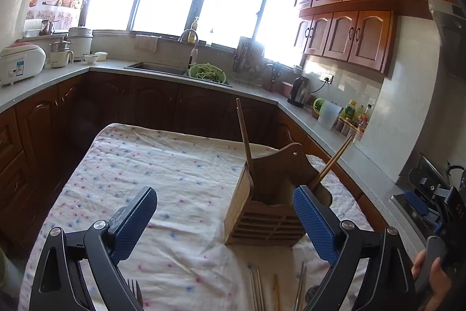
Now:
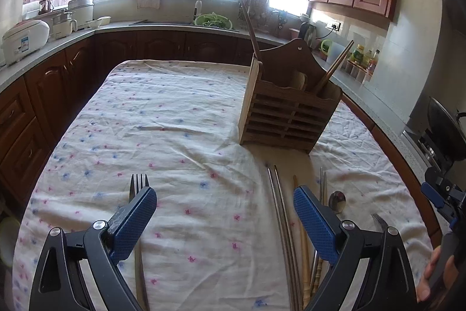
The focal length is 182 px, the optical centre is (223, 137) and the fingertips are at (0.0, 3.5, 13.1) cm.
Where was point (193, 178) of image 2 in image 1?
[180, 283]
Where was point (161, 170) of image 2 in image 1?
[149, 273]
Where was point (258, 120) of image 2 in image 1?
[245, 229]
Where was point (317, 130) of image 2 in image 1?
[302, 232]
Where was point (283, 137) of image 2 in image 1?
[267, 239]
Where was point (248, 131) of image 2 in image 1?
[234, 237]
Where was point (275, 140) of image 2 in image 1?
[259, 241]
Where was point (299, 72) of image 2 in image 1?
[290, 183]
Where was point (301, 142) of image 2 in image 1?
[285, 241]
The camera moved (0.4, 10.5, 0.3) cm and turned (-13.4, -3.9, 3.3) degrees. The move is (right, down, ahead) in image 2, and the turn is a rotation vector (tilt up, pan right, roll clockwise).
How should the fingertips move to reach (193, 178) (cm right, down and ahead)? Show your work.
In image 1: (180, 283)
Lens distortion: too large to triangulate
Depth: about 23.4 cm
Right of the camera: about -4.0 cm
Down from the camera: about 5.5 cm
From the fingertips = (right, down, depth) - fingertips = (-4.0, 5.5, 23.4) - (0.0, 3.5, 13.1) = (-4.0, 2.0, 10.3) cm
Would closing now pinch that exact spot? no
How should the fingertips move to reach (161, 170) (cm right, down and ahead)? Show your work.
In image 1: (149, 273)
Lens distortion: too large to triangulate
Depth: about 23.4 cm
Right of the camera: about -8.4 cm
Down from the camera: about 4.5 cm
From the fingertips = (right, down, depth) - fingertips = (-8.4, 4.5, 23.4) - (0.0, 3.5, 13.1) = (-8.4, 1.0, 10.3) cm
Would closing now pinch that exact spot? no
